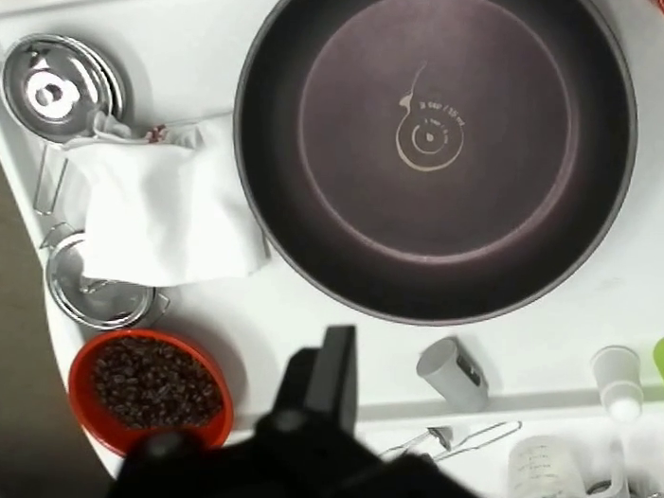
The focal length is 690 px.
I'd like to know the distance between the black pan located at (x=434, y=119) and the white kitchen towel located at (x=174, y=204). 23.4 cm
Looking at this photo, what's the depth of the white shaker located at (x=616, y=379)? 59.2 cm
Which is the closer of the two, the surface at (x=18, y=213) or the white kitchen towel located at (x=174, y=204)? the white kitchen towel located at (x=174, y=204)
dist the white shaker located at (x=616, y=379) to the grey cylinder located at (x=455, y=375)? 14.4 cm
